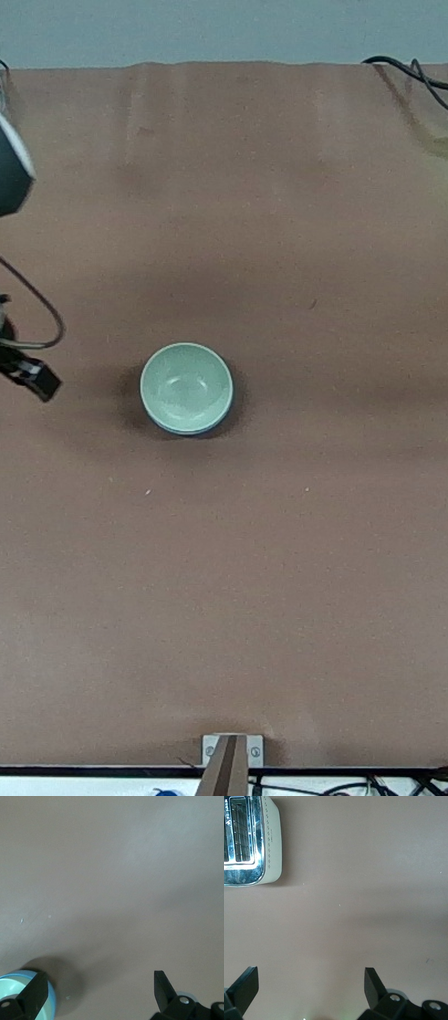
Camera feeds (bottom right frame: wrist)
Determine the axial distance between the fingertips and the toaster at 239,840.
The toaster at 239,840 is 11.6 in ahead.
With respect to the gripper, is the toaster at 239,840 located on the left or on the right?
From what I can see, left.
